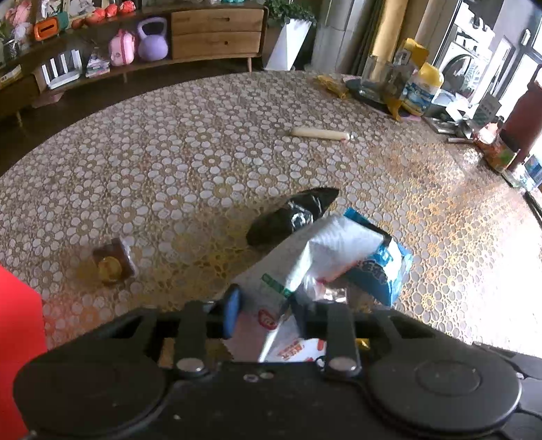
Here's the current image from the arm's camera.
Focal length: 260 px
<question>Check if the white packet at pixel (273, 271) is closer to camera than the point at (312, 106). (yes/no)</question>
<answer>Yes.</answer>
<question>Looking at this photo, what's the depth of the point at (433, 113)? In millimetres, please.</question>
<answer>443</answer>
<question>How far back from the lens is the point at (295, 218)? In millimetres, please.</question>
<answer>207</answer>
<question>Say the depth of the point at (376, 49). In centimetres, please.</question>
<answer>122.2</answer>
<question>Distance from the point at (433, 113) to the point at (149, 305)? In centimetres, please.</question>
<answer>59.5</answer>
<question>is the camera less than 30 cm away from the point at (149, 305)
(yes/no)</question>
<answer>Yes.</answer>
